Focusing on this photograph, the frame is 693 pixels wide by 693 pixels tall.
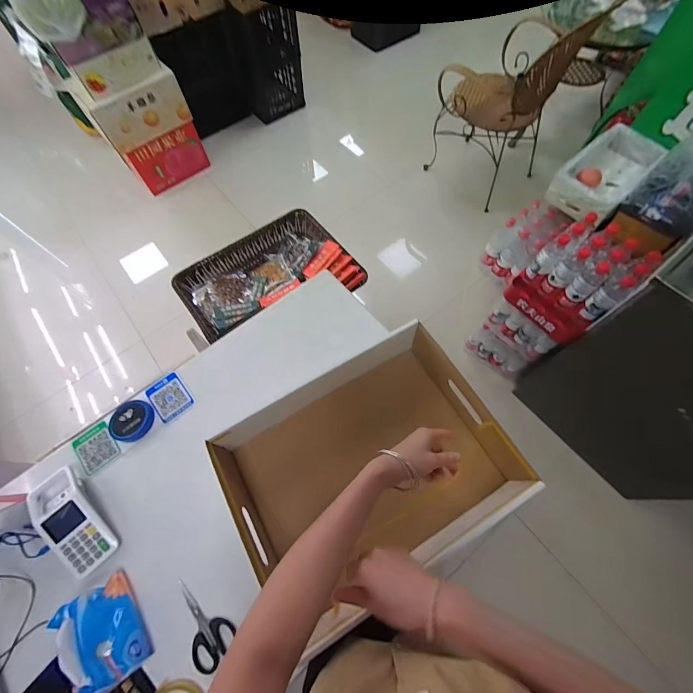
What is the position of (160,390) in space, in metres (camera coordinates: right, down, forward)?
(-0.362, 0.086, 0.644)

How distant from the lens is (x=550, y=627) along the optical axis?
46.99 inches

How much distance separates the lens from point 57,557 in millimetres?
507

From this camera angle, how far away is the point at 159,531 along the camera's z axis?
0.556m

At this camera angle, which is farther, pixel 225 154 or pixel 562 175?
pixel 225 154

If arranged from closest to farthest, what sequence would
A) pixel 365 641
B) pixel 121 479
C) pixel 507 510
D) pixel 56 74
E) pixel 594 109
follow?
1. pixel 365 641
2. pixel 507 510
3. pixel 121 479
4. pixel 56 74
5. pixel 594 109

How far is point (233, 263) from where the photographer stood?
36.91 inches

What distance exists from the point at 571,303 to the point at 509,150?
1.166 m

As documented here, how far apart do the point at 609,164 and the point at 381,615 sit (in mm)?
1661

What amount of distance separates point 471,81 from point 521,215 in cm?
56.7

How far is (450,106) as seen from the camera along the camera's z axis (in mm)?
1450

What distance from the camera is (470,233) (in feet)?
5.987

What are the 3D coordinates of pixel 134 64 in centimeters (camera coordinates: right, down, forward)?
(-82.3, -109.7, 128.8)

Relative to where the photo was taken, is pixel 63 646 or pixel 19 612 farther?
pixel 19 612

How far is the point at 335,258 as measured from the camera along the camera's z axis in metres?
0.876

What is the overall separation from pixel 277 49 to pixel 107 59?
2.619 feet

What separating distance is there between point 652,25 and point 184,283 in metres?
1.928

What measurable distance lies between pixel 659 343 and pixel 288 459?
1493 millimetres

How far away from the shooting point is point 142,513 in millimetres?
565

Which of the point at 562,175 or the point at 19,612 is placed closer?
the point at 19,612

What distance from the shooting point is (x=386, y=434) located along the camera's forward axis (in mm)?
737

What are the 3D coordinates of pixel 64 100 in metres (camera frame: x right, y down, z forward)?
(-1.287, -1.120, 1.511)

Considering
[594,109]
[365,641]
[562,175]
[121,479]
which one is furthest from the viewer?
[594,109]
